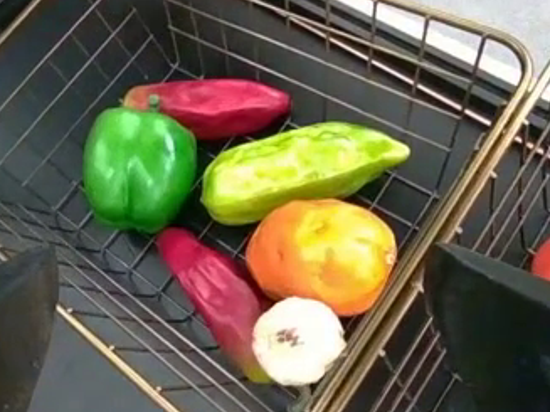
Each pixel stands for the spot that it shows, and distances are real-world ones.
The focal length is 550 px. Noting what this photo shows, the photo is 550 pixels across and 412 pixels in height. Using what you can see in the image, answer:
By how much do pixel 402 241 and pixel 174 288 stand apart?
0.498 ft

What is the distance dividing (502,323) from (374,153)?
10.20 inches

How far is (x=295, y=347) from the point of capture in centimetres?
26.9

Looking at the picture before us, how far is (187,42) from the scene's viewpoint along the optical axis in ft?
1.498

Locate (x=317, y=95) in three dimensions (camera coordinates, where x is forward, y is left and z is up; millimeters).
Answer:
(413, -31, 83)

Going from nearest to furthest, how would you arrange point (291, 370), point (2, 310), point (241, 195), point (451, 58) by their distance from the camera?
point (2, 310) → point (291, 370) → point (241, 195) → point (451, 58)

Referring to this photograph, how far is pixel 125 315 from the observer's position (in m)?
0.368

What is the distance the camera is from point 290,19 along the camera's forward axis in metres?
0.437

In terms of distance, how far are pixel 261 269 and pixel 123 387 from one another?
12.1 cm

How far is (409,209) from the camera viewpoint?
0.367 metres

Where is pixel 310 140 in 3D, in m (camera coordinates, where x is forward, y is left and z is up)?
(0.344, -0.021, 0.041)

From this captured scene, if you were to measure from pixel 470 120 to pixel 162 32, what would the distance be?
0.261 metres

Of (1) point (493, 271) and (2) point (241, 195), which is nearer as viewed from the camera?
(1) point (493, 271)

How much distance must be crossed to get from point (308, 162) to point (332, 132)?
0.089 feet

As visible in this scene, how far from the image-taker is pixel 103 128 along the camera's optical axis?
1.142 feet

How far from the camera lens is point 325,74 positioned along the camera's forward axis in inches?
16.48

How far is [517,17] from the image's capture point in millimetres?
1406

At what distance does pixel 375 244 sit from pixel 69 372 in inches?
8.63

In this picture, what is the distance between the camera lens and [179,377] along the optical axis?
34.6 cm

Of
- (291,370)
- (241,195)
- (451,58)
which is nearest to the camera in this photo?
(291,370)

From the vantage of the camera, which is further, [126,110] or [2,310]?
[126,110]

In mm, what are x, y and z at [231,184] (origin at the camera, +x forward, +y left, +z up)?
(336, 27, 14)

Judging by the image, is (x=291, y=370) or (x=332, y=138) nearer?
(x=291, y=370)
